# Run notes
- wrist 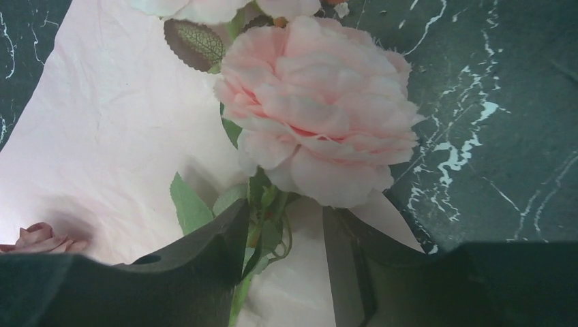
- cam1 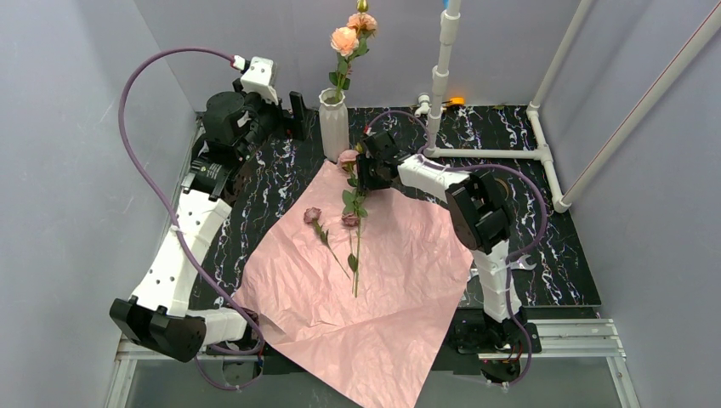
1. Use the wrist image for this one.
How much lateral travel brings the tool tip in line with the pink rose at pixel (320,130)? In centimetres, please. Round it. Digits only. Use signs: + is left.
-1
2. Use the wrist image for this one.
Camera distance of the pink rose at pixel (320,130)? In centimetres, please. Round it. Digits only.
10
